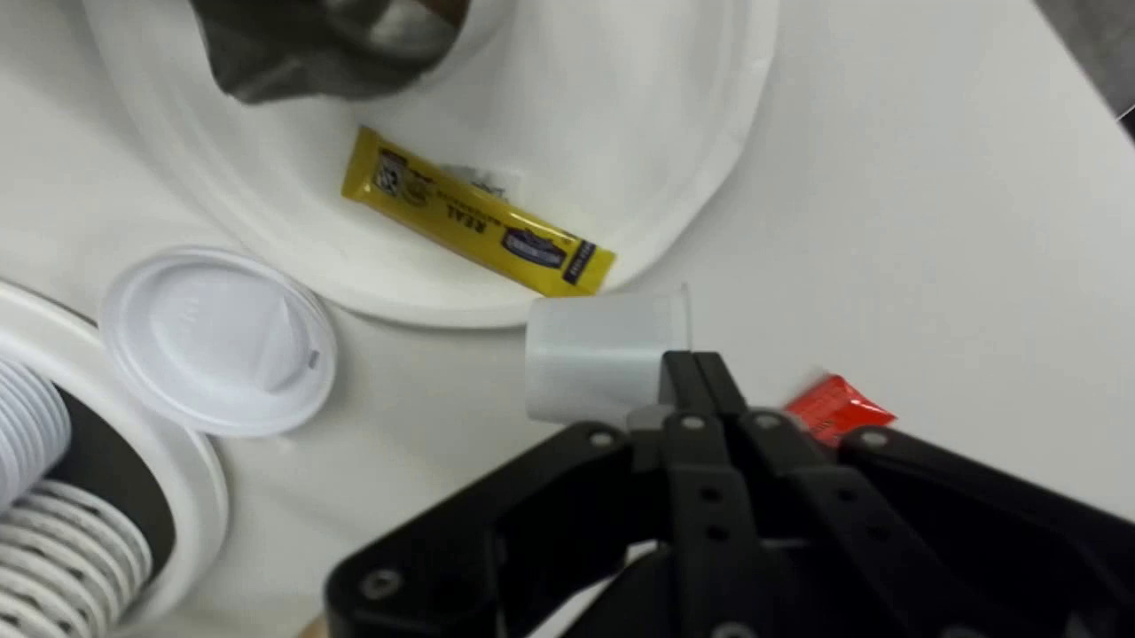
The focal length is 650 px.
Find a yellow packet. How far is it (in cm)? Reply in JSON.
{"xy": [478, 217], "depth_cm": 25.3}
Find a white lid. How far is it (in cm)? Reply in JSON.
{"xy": [217, 341], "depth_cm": 28.3}
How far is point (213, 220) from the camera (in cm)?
25.7
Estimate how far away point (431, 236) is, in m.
0.26
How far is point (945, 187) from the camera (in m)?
0.26
